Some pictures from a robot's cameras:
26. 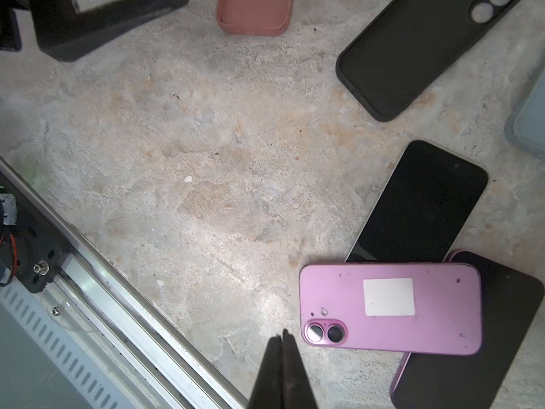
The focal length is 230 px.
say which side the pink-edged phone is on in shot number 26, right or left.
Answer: Right.
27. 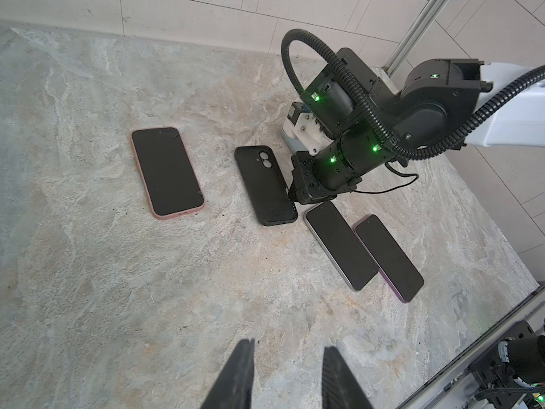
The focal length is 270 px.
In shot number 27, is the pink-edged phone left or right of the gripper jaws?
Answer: Left.
